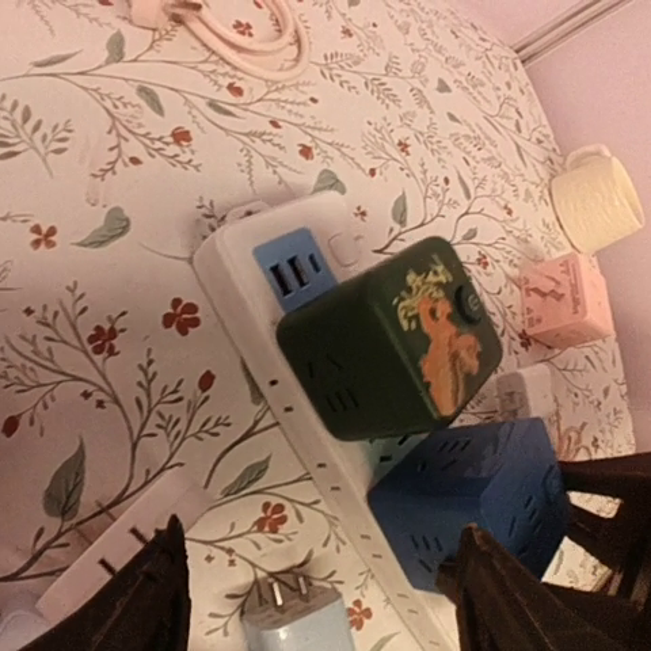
Question: If the dark green cube at x=389, y=353 were pushed directly away from the pink cube at x=564, y=297, would it move to the right or left in the image?
Answer: left

Question: After a 180-degree roll of the camera about its lens axis, is the plug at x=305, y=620 pictured to the left or right of the pink cube at x=564, y=297?
Answer: right

Question: In a Cartesian frame with y pointing up over the image, would subtracting the y of the plug from the y of the dark green cube at x=389, y=353 give a positive or negative number?
Answer: positive

Question: Is it true that the pink cube at x=564, y=297 is closer to the camera than the plug?
Answer: no

Question: Suppose a laser rangefinder on the camera measures both. Which reflection returns sooner, the pink cube at x=564, y=297 or the plug?
Answer: the plug

